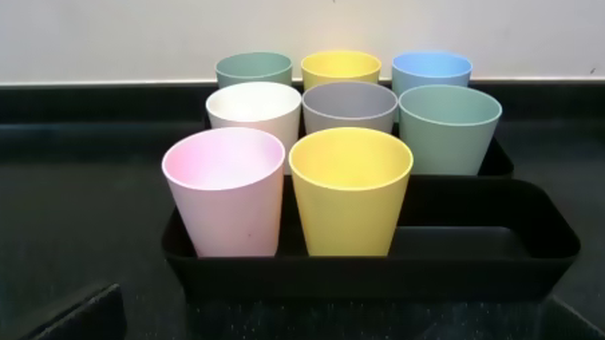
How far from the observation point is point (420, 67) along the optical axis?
432mm

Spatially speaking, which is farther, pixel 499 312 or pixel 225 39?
pixel 225 39

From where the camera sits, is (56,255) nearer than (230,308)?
No

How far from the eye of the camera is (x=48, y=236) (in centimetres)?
34.9

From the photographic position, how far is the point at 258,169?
298 mm

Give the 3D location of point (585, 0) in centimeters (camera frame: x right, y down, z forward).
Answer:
(28.4, -17.0, 43.2)

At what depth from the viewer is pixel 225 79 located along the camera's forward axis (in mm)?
407

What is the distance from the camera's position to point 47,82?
498mm

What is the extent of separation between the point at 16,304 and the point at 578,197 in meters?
0.446

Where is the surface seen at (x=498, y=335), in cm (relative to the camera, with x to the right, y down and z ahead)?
(11.8, 10.0, 25.6)

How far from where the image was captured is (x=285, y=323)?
0.270 meters

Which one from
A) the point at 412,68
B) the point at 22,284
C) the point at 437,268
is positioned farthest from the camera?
the point at 412,68

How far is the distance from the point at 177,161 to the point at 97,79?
28.7cm

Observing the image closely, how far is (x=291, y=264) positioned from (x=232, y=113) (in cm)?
15.6

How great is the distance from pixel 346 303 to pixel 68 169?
1.036ft

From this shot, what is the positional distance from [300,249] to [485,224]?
5.69 inches

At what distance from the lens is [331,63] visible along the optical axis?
1.452ft

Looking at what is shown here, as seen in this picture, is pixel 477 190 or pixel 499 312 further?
pixel 477 190

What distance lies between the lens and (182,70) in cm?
48.5

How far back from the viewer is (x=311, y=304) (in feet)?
0.927

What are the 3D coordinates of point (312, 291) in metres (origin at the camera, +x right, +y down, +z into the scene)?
(0.006, 0.077, 0.275)

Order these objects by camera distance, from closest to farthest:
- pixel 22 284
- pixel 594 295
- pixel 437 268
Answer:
pixel 437 268, pixel 594 295, pixel 22 284

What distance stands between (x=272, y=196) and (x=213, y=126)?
104mm
